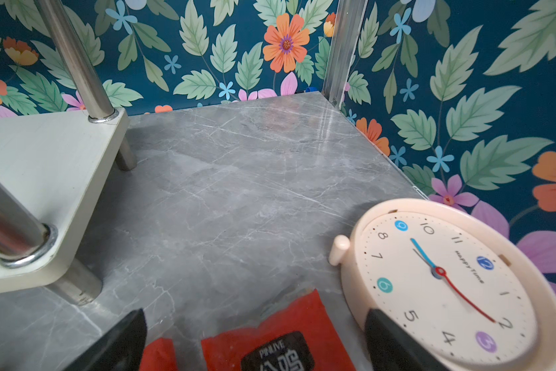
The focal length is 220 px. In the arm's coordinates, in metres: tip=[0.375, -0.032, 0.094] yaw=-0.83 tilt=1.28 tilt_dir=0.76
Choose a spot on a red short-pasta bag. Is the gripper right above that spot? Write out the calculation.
Red short-pasta bag: at (286, 360)
Spot straight below the gripper: (255, 356)
Error right in the picture ≈ 0.018 m
Error up in the picture ≈ -0.003 m
Picture right, in the arm's axes = (cos(yaw), sin(yaw)) = (cos(-0.83), sin(-0.83)) = (0.675, -0.738)
Picture up, in the arm's axes = (-sin(yaw), cos(yaw)) = (0.738, 0.675)
Move = error right × picture right + error up × picture up = 0.018 × (0.675, -0.738) + (-0.003) × (0.738, 0.675) = (0.010, -0.015) m
Goal = tip + move = (0.375, -0.032) + (0.010, -0.015) = (0.385, -0.047) m
Distance to move = √(0.010² + (-0.015)²) = 0.018 m
Lined up (within 0.02 m)? 0.018 < 0.02, so yes
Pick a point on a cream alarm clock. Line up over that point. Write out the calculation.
Cream alarm clock: at (430, 267)
Spot straight below the gripper: (255, 356)
Error right in the picture ≈ 0.127 m
Error up in the picture ≈ 0.047 m
Picture right, in the arm's axes = (cos(yaw), sin(yaw)) = (cos(-0.83), sin(-0.83)) = (0.675, -0.738)
Picture up, in the arm's axes = (-sin(yaw), cos(yaw)) = (0.738, 0.675)
Move = error right × picture right + error up × picture up = 0.127 × (0.675, -0.738) + 0.047 × (0.738, 0.675) = (0.120, -0.062) m
Goal = tip + move = (0.375, -0.032) + (0.120, -0.062) = (0.495, -0.094) m
Distance to move = √(0.120² + (-0.062)²) = 0.135 m
Lined up before the move (within 0.02 m)? 0.135 ≥ 0.02, so no
